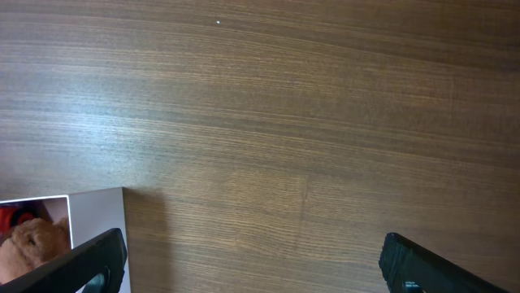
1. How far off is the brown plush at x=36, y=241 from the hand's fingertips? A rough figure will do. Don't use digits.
twenty-six centimetres
